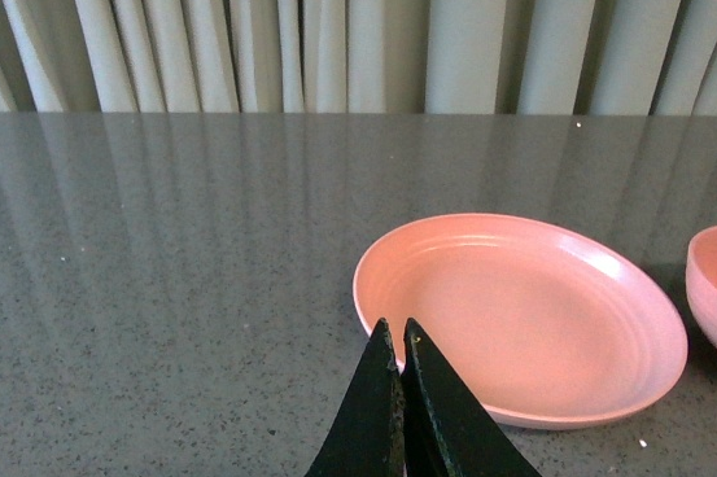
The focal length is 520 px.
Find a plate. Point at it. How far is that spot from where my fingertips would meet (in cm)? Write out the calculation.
Where the fingertips would meet: at (384, 326), depth ~ 10.2 cm
Plate: at (556, 332), depth ~ 32.4 cm
Ahead = object depth - fingertip depth = 32.4 - 10.2 = 22.2 cm
Right of the fingertips ~ 12.8 cm
Down from the fingertips ~ 5.1 cm
Straight-line distance = sqrt(ahead**2 + right**2 + down**2) = sqrt(22.2**2 + 12.8**2 + 5.1**2) = 26.1 cm
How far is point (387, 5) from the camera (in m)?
0.64
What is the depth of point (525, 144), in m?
0.62
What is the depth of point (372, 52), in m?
0.66
